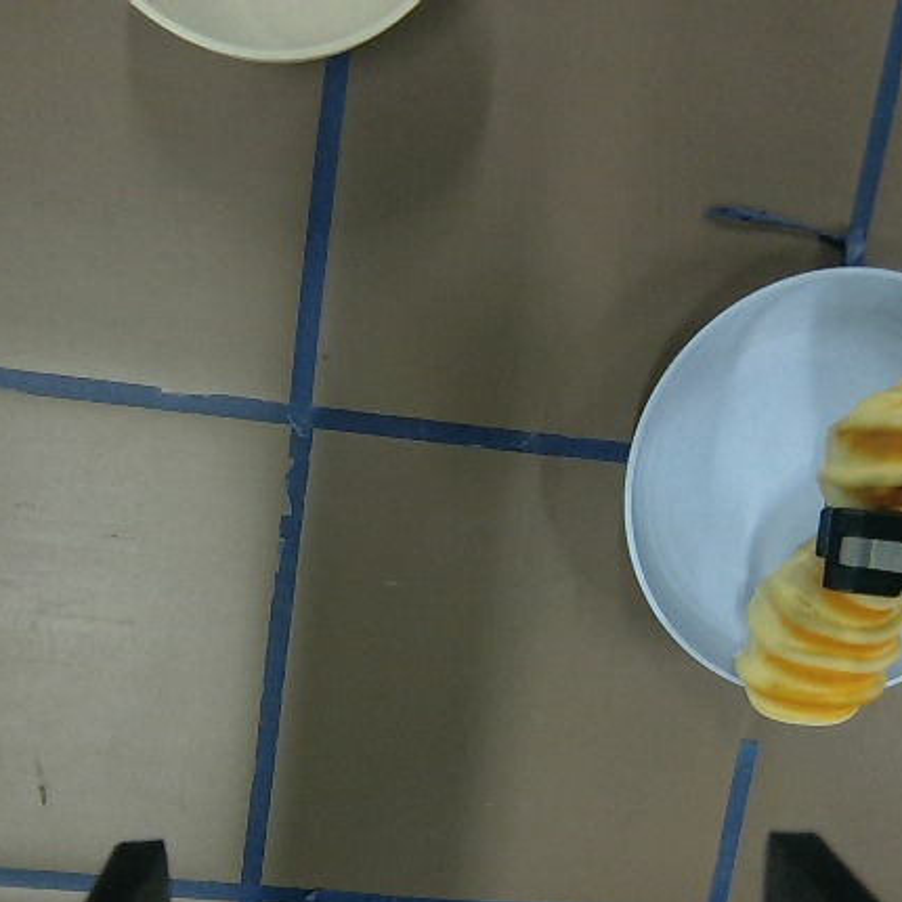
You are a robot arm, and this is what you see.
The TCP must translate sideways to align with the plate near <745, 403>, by 15 cm right.
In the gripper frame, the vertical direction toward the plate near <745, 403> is up.
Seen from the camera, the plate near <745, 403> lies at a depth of 45 cm.
